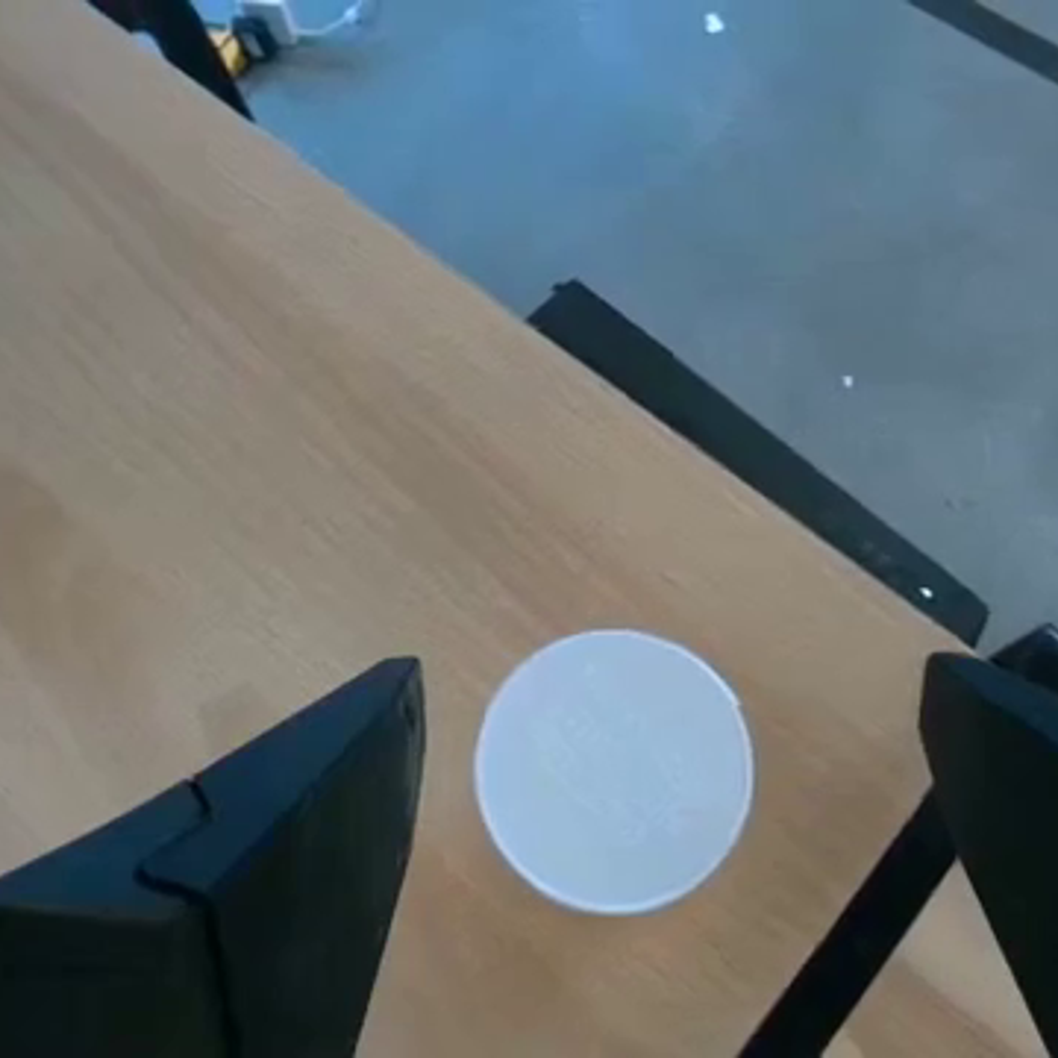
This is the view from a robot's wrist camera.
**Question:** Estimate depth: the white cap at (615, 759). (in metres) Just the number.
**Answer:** 0.153

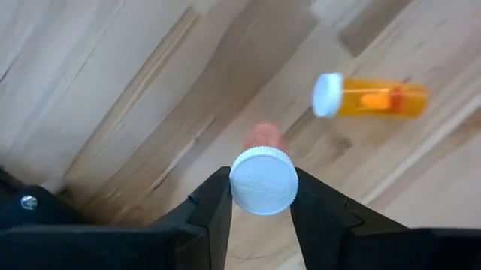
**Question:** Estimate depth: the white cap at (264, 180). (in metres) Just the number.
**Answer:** 0.093

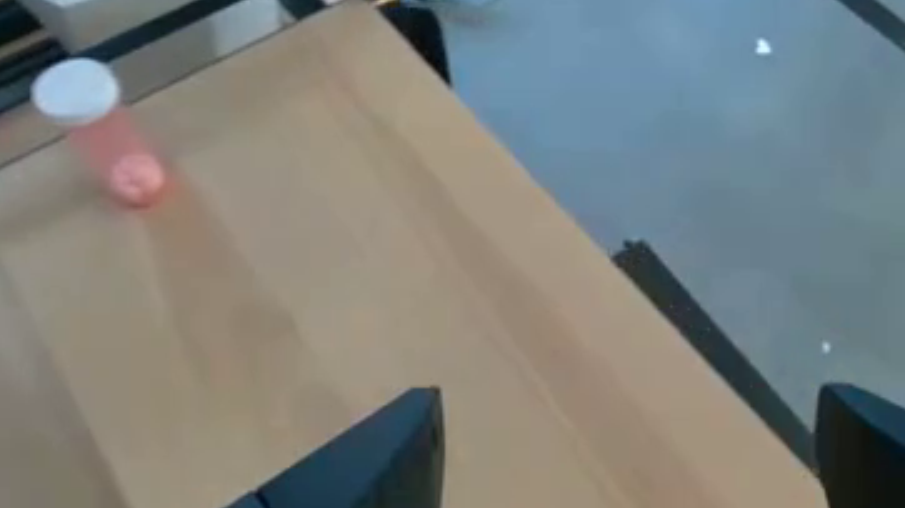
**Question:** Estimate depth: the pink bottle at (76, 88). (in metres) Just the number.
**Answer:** 0.288

